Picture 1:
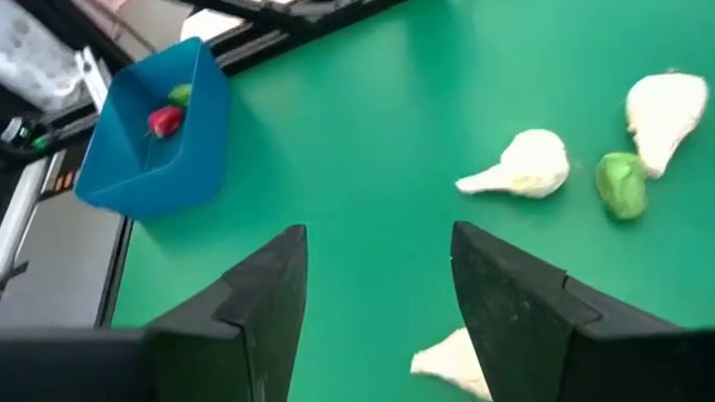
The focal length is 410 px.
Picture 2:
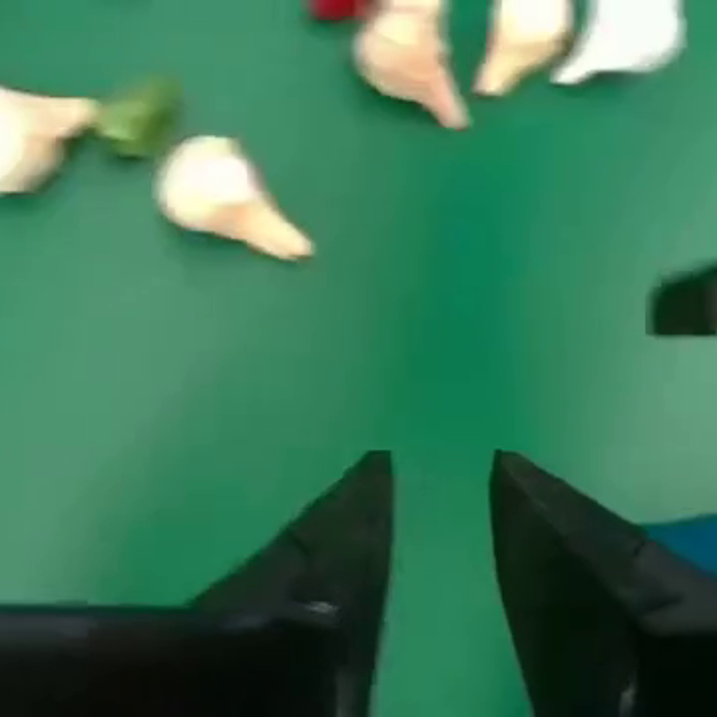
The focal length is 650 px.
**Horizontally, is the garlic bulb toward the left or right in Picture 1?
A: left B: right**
B: right

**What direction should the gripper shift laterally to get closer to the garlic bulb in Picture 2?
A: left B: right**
B: right

